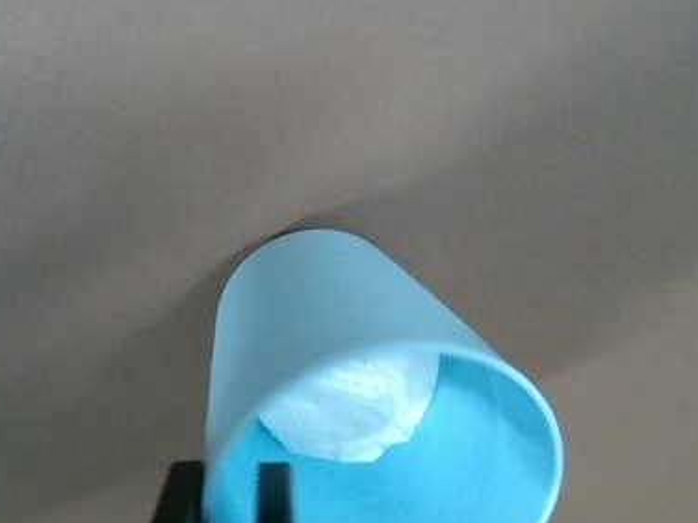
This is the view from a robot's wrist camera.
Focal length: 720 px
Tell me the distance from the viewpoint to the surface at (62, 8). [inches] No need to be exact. 7 inches
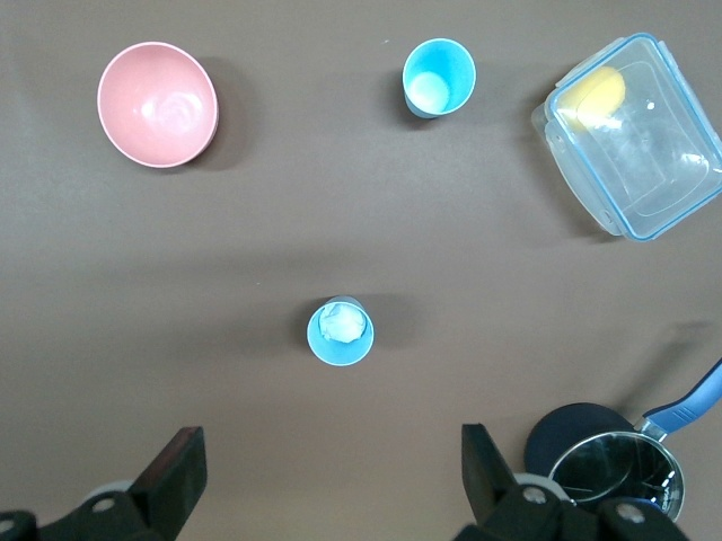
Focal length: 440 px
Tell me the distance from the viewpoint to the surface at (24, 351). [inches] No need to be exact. 23 inches
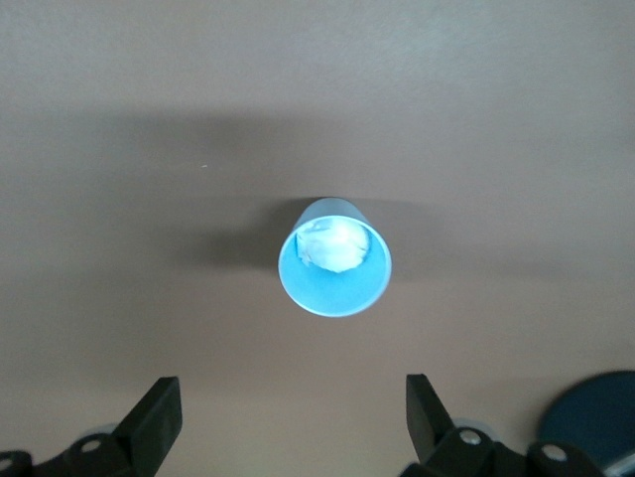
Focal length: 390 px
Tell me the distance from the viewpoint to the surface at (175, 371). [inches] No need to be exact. 15 inches
